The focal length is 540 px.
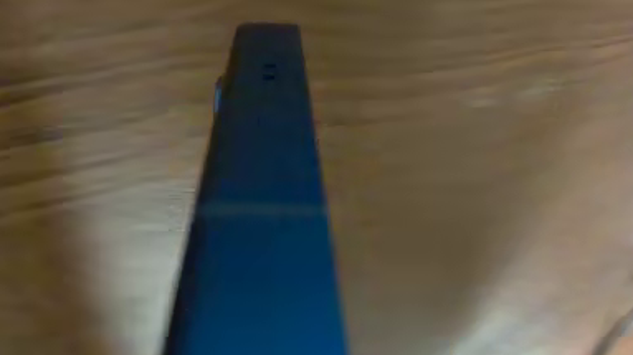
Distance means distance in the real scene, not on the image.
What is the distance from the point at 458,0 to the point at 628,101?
18.3 centimetres

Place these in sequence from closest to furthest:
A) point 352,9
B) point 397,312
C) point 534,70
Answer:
point 352,9, point 397,312, point 534,70

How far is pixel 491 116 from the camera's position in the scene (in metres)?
0.225

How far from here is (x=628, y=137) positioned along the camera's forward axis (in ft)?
1.103

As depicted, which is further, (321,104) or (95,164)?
(321,104)

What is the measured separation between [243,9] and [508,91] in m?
0.135

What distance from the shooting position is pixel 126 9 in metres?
0.115

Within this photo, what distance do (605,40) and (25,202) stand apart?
274mm

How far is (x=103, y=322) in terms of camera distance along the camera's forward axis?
0.129m

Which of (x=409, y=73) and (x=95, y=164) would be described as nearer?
(x=95, y=164)

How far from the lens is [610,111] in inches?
12.11

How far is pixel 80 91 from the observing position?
0.112m

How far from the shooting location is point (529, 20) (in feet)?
0.740

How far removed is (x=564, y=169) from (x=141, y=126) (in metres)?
0.235

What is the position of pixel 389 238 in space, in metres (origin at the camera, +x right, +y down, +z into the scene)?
(0.026, 0.023, 0.200)

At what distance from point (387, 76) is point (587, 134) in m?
0.168

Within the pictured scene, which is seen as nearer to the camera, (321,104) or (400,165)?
(321,104)

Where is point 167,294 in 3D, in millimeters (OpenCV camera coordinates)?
(-40, 32, 140)

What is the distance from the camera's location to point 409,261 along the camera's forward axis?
21.4cm

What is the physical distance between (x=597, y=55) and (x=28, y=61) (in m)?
0.263

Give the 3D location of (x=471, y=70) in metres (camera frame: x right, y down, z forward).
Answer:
(0.057, -0.040, 0.208)

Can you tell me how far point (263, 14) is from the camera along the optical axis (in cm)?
13.9

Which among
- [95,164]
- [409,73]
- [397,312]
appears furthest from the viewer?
[397,312]
